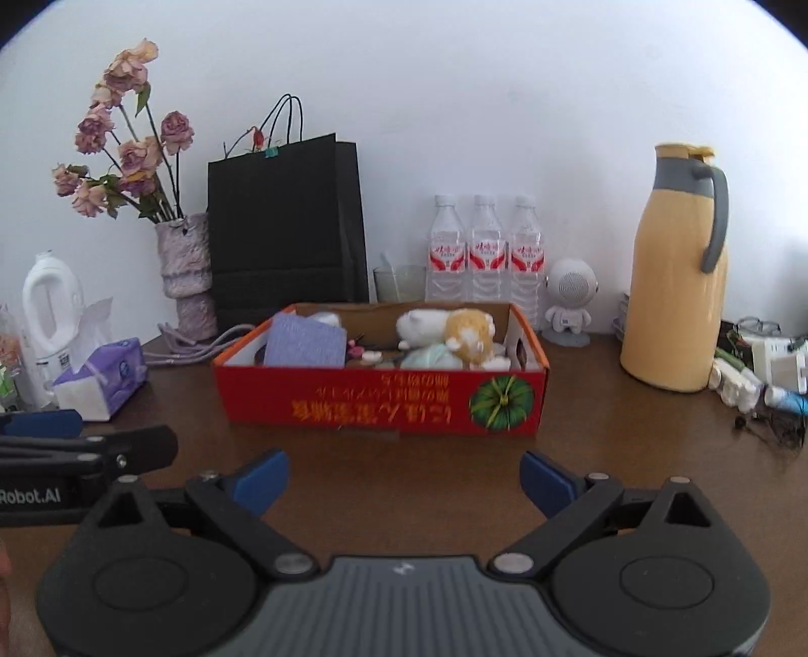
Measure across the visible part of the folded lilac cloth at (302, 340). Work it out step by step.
True size ≈ 9.9 cm
Edges: (267, 339), (346, 343)
Apparent size = √((346 − 267)² + (343 − 339)²) = 79 px
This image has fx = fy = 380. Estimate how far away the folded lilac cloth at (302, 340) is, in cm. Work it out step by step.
Depth = focal length × true size / apparent size = 380 × 9.9 / 79 = 47.6 cm
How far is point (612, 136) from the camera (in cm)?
47.4
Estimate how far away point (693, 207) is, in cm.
31.9
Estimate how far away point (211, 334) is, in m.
0.663
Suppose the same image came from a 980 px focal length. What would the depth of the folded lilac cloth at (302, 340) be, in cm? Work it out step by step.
Depth = focal length × true size / apparent size = 980 × 9.9 / 79 = 122.8 cm
